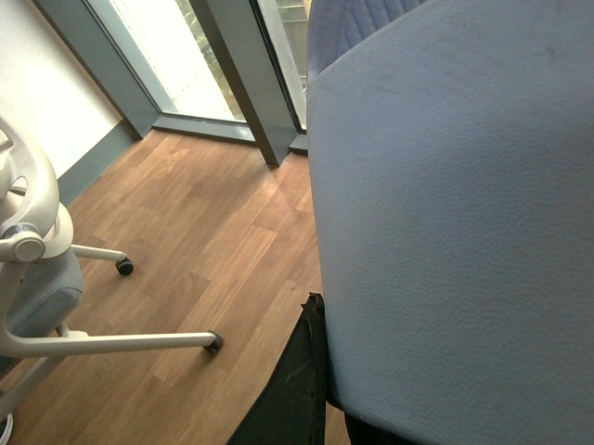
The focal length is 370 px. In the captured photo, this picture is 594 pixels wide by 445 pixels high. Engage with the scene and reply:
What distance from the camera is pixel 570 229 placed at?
0.061m

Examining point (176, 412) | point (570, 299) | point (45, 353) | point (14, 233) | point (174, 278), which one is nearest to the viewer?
point (570, 299)

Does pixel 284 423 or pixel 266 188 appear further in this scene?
pixel 266 188

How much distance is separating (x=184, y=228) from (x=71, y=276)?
1.805 ft

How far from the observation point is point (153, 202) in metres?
1.366

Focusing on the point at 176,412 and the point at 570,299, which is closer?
the point at 570,299

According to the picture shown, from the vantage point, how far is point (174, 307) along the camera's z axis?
102.8cm

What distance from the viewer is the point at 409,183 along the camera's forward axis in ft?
0.215

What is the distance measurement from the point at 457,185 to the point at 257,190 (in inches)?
45.50

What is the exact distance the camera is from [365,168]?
0.233 feet

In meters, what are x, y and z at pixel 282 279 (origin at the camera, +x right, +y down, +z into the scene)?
(-0.039, 0.135, 0.961)

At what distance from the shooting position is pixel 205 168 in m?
1.380

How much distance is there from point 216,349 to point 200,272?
254 millimetres

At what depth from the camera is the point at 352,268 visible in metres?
0.075

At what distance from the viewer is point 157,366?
932 mm

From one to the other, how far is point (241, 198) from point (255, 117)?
0.262 meters

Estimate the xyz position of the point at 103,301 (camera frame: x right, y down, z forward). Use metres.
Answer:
(-0.598, 0.230, 1.137)

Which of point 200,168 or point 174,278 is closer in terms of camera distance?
point 174,278

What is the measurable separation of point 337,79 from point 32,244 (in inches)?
21.70

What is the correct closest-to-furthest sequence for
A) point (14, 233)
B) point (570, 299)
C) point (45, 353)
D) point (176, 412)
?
point (570, 299) < point (14, 233) < point (45, 353) < point (176, 412)

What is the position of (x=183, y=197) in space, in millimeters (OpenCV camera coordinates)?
(-405, -104, 1317)

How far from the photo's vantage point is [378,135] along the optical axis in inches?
2.72

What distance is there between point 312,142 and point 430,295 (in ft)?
0.141
